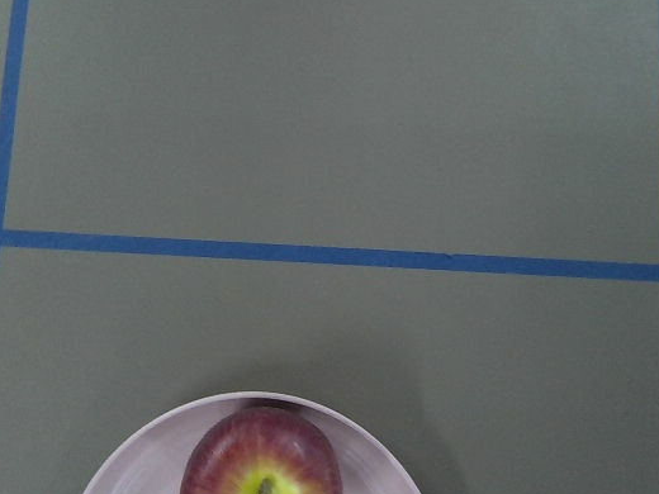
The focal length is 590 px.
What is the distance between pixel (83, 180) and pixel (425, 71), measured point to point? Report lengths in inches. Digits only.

8.5

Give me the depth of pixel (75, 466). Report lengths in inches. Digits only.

12.8

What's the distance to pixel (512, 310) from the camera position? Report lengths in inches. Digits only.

13.6

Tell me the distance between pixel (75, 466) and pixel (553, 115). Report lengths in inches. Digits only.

13.7

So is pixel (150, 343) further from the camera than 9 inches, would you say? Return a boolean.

True

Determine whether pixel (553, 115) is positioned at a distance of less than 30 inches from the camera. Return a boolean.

True

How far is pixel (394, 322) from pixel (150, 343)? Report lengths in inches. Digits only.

5.6

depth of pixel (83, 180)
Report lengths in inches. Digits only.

13.7

